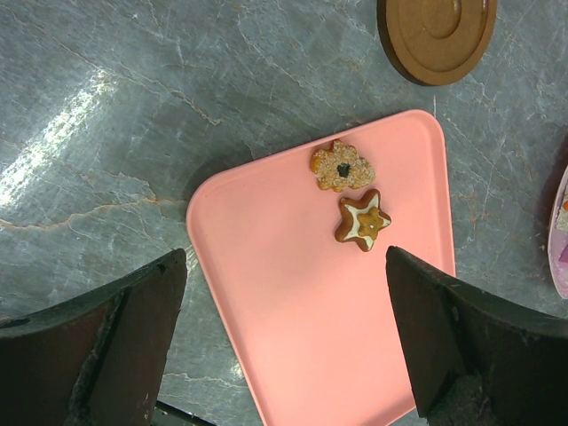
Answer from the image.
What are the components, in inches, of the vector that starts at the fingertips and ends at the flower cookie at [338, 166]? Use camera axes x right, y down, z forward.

1.5, -2.2, 4.4

